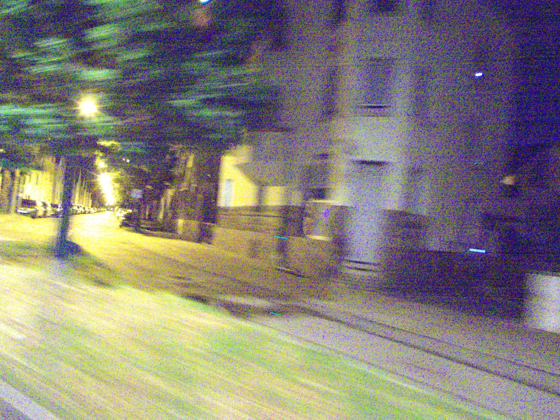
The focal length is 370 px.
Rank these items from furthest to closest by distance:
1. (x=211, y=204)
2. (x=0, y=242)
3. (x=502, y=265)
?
1. (x=211, y=204)
2. (x=502, y=265)
3. (x=0, y=242)

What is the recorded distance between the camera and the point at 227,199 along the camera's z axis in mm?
19139

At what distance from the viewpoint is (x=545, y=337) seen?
736 cm

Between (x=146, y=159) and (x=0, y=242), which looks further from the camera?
(x=0, y=242)

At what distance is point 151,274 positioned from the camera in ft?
31.4

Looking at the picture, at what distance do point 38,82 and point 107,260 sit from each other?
7.23 m

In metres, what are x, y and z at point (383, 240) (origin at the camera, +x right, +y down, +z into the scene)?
(3.06, 0.87, 11.05)

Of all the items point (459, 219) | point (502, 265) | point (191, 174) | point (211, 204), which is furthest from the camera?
point (191, 174)

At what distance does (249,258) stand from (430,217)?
7.13 m

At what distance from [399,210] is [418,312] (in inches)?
138

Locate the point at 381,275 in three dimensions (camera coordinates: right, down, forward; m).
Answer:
(2.98, 1.85, 10.90)

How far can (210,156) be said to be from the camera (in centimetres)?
683

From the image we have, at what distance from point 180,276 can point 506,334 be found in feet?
24.7

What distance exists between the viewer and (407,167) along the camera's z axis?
11218 mm

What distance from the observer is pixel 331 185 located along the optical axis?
39.1 ft

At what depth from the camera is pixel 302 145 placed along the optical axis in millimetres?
13262

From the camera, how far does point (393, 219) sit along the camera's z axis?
11.0m

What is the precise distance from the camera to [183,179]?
3005 centimetres

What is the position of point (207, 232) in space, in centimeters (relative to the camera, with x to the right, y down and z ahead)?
(-424, 126, 2122)

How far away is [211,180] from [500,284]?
16.4 m

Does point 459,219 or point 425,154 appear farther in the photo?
point 459,219

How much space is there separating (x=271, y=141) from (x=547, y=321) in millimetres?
9744

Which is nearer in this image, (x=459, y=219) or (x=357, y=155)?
(x=357, y=155)
